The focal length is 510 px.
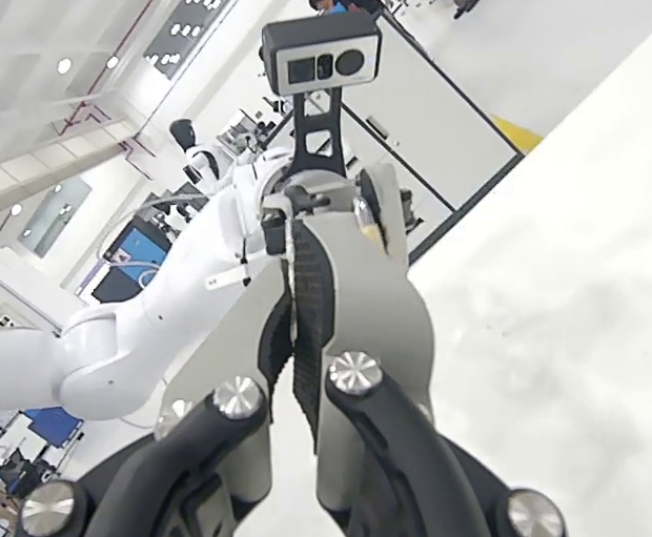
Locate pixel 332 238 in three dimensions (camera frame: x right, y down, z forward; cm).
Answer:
(0.2, -0.7, 10.4)

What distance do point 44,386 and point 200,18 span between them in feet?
20.147

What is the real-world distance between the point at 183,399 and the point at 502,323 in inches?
15.46

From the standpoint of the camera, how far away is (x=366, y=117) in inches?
81.80

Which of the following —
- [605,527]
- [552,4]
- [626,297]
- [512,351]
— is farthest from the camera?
[552,4]

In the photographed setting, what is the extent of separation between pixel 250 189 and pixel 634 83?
397mm

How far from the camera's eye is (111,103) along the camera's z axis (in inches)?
227.57

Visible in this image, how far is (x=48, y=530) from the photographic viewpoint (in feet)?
0.212

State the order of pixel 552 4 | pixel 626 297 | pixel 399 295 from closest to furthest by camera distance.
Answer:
1. pixel 399 295
2. pixel 626 297
3. pixel 552 4

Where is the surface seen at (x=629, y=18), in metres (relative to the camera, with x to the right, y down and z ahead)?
(1.361, -1.124, 2.311)

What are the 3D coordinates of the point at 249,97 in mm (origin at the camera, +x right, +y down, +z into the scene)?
(-838, -1969, 5574)

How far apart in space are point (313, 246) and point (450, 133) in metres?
2.148

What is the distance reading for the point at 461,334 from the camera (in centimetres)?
47.6

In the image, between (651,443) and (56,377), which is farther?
(56,377)

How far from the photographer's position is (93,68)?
5577 mm

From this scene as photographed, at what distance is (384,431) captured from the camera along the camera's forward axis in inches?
3.14

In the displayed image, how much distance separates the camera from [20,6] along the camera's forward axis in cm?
408.8

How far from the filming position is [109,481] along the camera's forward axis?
0.239 ft

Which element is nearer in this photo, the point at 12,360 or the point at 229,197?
the point at 229,197

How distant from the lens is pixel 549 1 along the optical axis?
3445 mm

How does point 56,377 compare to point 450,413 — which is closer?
point 450,413

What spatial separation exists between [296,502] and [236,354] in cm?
46.1

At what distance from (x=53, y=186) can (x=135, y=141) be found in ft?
3.556
